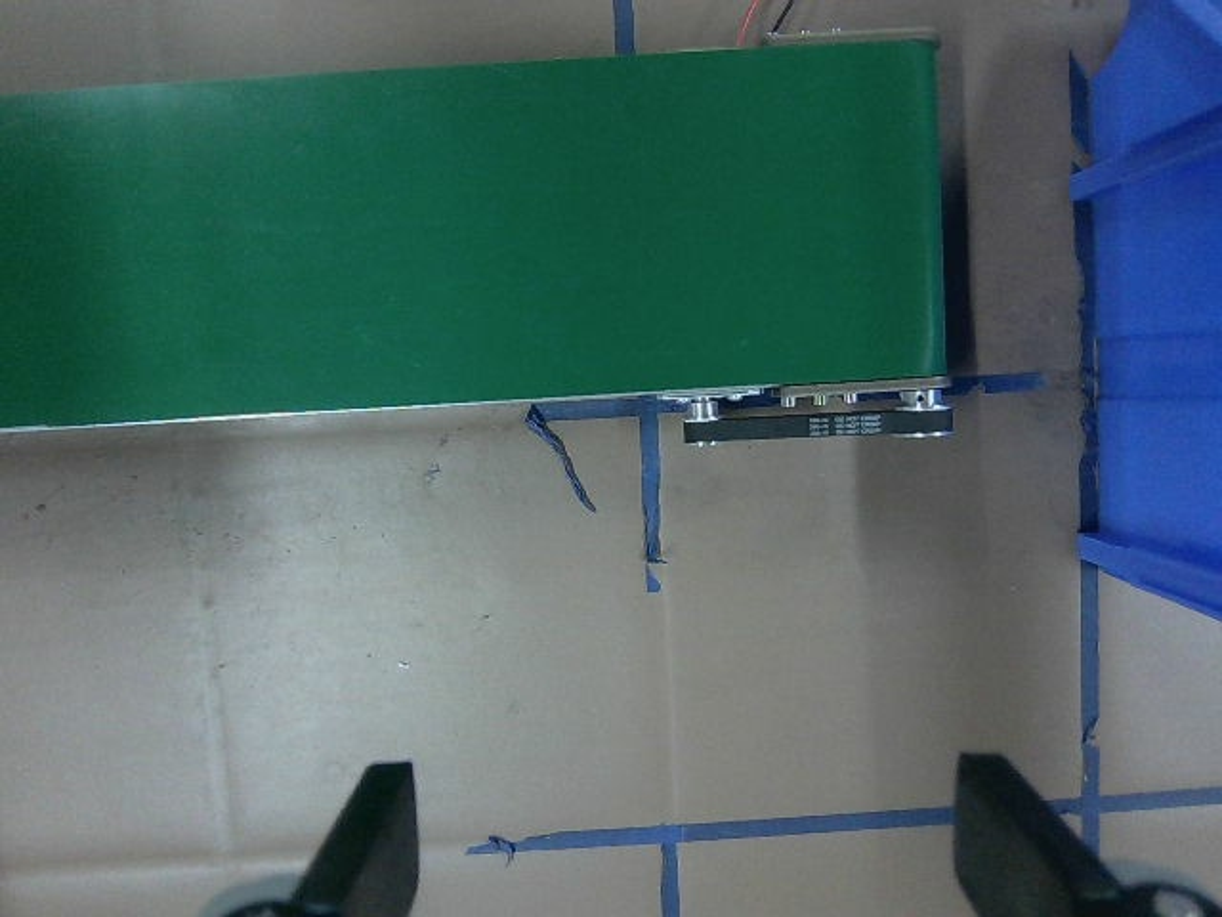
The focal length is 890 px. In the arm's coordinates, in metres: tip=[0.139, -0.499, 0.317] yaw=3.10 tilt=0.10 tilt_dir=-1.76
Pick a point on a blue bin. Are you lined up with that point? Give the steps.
Blue bin: pixel (1148, 195)
Spot straight below the gripper: (631, 555)
Error right in the image ≈ 0.241 m
Error up in the image ≈ 0.172 m
Image right, in the arm's axes = (cos(yaw), sin(yaw)) = (cos(3.10), sin(3.10)) = (-0.999, 0.042)
Image up, in the arm's axes = (-sin(yaw), cos(yaw)) = (-0.042, -0.999)
Move = error right × image right + error up × image up = 0.241 × (-0.999, 0.042) + 0.172 × (-0.042, -0.999) = (-0.248, -0.162) m
Target = tip + move = (0.139, -0.499) + (-0.248, -0.162) = (-0.109, -0.661) m
Length of the move = √((-0.248)² + (-0.162)²) = 0.296 m
Lined up (within 0.02 m)? 0.296 ≥ 0.02, so no
